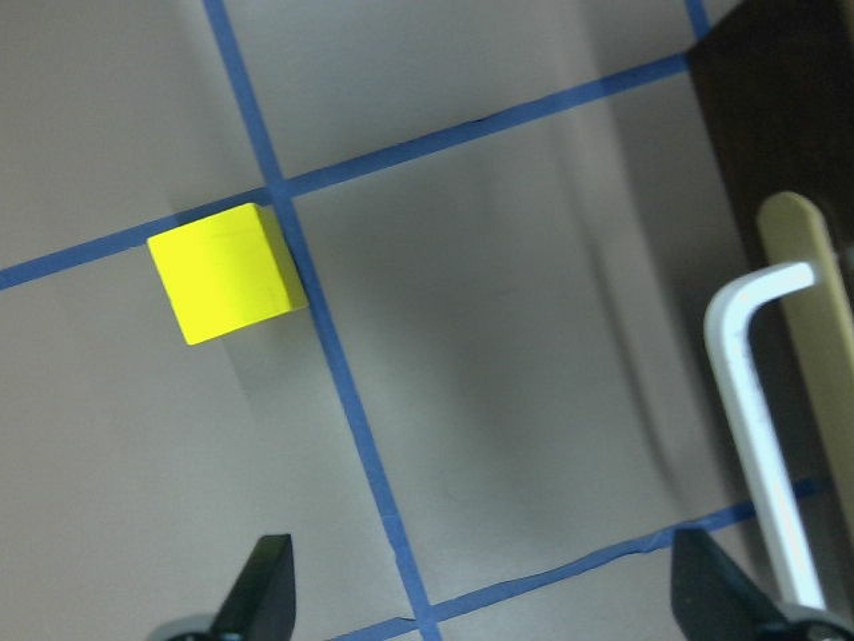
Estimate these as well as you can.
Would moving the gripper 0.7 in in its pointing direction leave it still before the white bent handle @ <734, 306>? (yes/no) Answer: yes
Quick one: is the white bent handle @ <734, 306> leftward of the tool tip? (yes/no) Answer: no
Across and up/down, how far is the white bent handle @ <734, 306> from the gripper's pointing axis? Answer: right: 3.0 in, then up: 2.3 in
